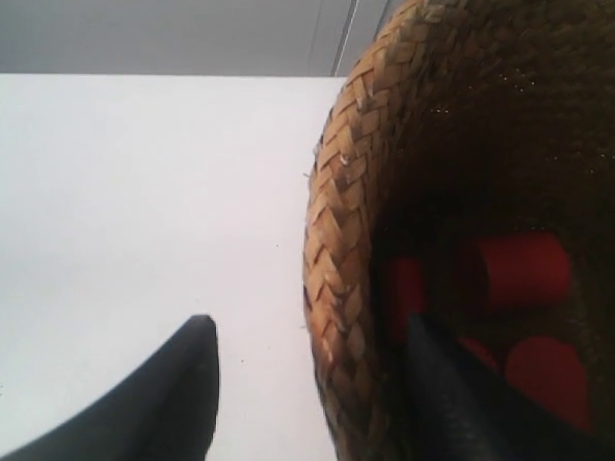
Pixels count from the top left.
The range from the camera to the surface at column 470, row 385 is 85 millimetres.
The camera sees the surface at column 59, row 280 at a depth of 339 millimetres.
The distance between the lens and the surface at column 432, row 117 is 198 millimetres.
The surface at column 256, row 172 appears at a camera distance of 386 millimetres.
